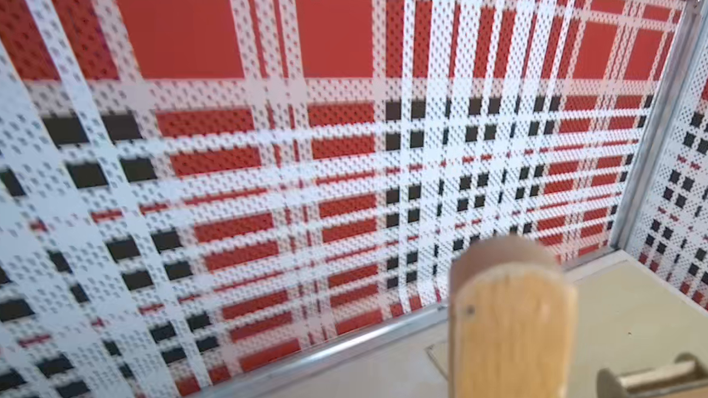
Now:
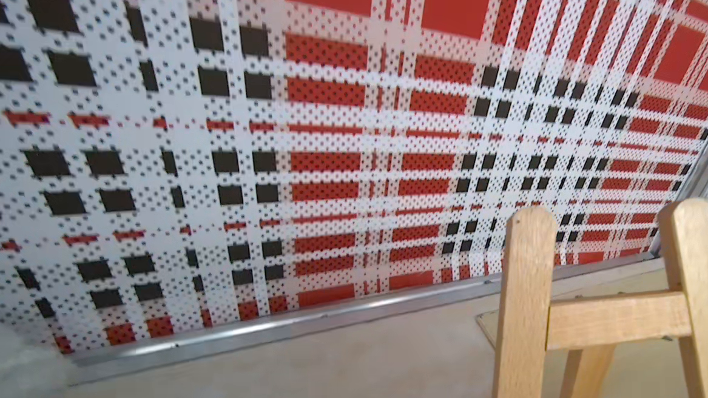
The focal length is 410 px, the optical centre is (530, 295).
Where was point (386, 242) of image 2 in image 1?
[322, 291]
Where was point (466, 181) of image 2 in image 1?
[395, 215]
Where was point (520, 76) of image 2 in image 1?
[426, 104]
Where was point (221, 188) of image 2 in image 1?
[125, 275]
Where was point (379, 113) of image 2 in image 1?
[280, 168]
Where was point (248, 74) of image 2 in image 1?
[124, 159]
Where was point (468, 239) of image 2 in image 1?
[412, 270]
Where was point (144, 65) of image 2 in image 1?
[3, 173]
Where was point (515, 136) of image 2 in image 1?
[437, 162]
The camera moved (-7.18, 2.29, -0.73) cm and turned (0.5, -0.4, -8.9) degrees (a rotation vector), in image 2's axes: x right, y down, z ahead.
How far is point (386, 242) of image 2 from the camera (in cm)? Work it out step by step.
In image 1: (322, 291)
Lens distortion: small
With the camera's turn undone = (322, 291) rotated by (-0.5, 0.4, 8.9) degrees = (328, 263)
Shift in x = 328 - 386 = -58 px
Pixels from centre = 328 - 530 = -202 px
Depth = (focal length × move right - pixels from centre × move ahead) / shift = (410 × (-7.18) - (-202) × (-0.73)) / (-58) = (-2943.8 - 147.46) / (-58) = -3091.26 / (-58) = 53.3 cm
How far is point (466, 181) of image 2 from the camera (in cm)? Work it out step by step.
In image 1: (395, 215)
Lens distortion: small, but non-square pixels can throw off triangulation
Depth by eye ≈ 55.0 cm
